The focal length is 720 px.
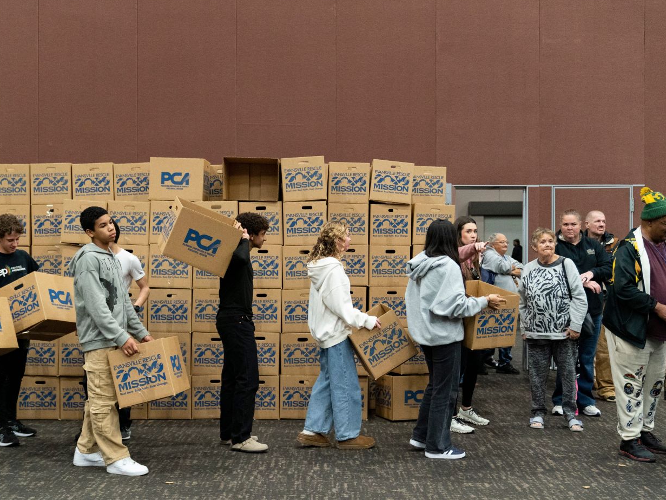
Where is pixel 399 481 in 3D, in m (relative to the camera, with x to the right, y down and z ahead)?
(0.37, 1.30, 4.06)

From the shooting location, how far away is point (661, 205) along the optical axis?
14.8 ft

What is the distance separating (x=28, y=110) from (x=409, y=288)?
222 inches

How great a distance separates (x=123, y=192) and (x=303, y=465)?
2.76 meters

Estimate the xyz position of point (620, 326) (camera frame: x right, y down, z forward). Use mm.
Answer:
(1780, 473, 4562)

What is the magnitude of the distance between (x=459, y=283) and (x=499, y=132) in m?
4.48

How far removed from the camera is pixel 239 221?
480cm

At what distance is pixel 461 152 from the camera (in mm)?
8579

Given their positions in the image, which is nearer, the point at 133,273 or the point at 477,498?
the point at 477,498

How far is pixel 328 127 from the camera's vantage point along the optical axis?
332 inches

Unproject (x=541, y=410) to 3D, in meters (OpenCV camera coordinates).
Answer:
(1.57, 1.21, 5.51)

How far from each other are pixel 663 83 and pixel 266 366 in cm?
600

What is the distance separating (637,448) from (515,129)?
4.81 metres

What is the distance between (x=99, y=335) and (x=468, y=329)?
2.49 meters

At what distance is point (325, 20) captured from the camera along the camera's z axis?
27.6ft

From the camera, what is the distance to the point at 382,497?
3.78 meters

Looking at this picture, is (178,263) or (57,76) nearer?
(178,263)

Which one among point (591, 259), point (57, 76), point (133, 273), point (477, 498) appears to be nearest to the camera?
point (477, 498)

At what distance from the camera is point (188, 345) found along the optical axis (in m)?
5.66

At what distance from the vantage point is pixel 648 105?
8.64 meters

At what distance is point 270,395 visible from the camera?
5.75 meters

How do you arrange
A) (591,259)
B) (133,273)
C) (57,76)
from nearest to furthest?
(133,273) → (591,259) → (57,76)
